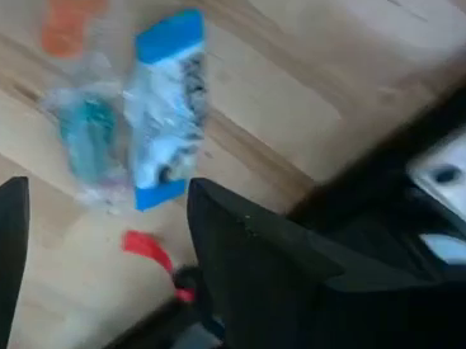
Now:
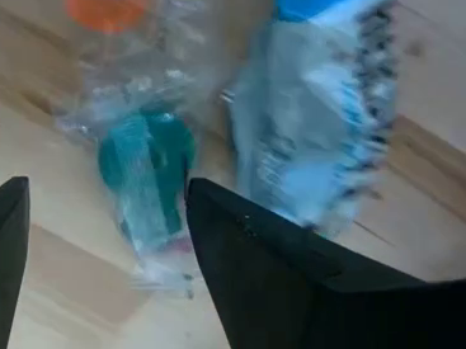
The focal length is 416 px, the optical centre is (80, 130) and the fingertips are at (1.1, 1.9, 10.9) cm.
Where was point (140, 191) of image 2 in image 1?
[83, 147]
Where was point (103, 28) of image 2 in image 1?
[62, 57]
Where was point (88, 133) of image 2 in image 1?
[54, 112]
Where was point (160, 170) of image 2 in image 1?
[95, 135]
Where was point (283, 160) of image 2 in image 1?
[154, 131]
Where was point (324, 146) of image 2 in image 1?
[173, 125]
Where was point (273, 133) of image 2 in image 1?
[149, 117]
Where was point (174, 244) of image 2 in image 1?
[101, 181]
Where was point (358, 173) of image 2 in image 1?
[189, 140]
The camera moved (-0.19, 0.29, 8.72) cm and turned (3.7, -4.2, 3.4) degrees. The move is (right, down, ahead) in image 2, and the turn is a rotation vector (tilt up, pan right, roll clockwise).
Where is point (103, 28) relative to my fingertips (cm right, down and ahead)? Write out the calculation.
Match in image 1: (62, 57)
Lens distortion: small
With the camera's turn undone = (62, 57) rotated by (-3.7, 4.2, -3.4) degrees = (89, 85)
Shift in y = 85 − 28 = 57 px
Pixels from centre = 85 − 130 = -45 px
Depth = (focal length × move down − pixels from centre × move ahead) / shift = (416 × 0.29 − (-45) × 8.72) / 57 = (120.64 − (-392.4)) / 57 = 513.04 / 57 = 9.0 cm
Right of the camera = (x − centre x) × depth / focal length = (103 − 80) × 9.0 / 416 = 0.5 cm
Down from the camera = (y − centre y) × depth / focal length = (28 − 130) × 9.0 / 416 = -2.2 cm
From the fingertips = (right, down, depth) − fingertips = (0.5, -2.2, 9.0) − (1.1, 1.9, 10.9) = (-0.6, -4.1, -1.9) cm
If I closed now, would that point be between the fingertips? no
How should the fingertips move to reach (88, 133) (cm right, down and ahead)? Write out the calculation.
Match in image 1: (54, 112)
Lens distortion: small
With the camera's turn undone = (54, 112) rotated by (-3.7, 4.2, -3.4) degrees = (84, 140)
Shift in y = 140 − 133 = 7 px, too small to triangulate
Depth ≈ 11.7 cm
Right of the camera = (x − centre x) × depth / focal length = (88 − 80) × 11.7 / 416 = 0.2 cm
Down from the camera = (y − centre y) × depth / focal length = (133 − 130) × 11.7 / 416 = 0.1 cm
From the fingertips = (right, down, depth) − fingertips = (0.2, 0.1, 11.7) − (1.1, 1.9, 10.9) = (-0.9, -1.8, 0.8) cm
If I closed now, would that point be between the fingertips? maybe
